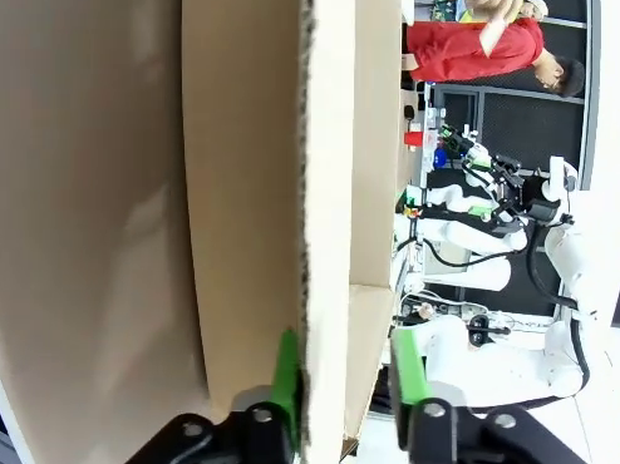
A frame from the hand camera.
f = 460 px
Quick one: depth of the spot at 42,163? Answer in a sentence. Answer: Seen from the camera, the spot at 42,163 lies at a depth of 160 millimetres.
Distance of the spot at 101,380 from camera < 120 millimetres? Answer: no
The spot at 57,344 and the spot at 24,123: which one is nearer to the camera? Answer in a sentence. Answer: Between the spot at 57,344 and the spot at 24,123, the one that comes first in depth is the spot at 24,123.
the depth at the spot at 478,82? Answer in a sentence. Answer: The spot at 478,82 appears at a camera distance of 4534 millimetres.
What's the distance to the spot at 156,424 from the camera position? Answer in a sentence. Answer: Seen from the camera, the spot at 156,424 lies at a depth of 245 millimetres.
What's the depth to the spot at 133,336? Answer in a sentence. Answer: The range from the camera to the spot at 133,336 is 224 millimetres.
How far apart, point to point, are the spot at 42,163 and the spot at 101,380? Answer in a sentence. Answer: The Euclidean distance from the spot at 42,163 to the spot at 101,380 measures 108 millimetres.
